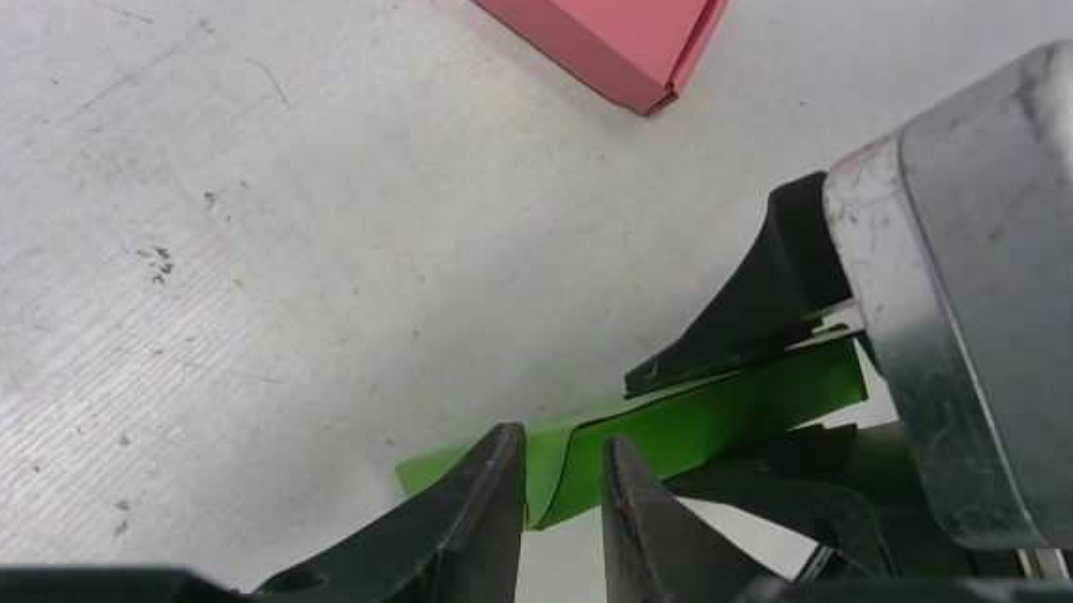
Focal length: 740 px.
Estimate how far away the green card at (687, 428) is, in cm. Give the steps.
Physical span ≈ 2.2 cm
Opposite edges: (672, 390), (701, 463)
Span in pixels = √((701 − 672)² + (463 − 390)²) = 79 px
Distance = focal length × physical span ÷ span in pixels = 740 × 2.2 ÷ 79 = 20.6 cm
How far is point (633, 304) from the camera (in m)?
0.303
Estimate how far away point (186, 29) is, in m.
0.238
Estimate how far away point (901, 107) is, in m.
0.381
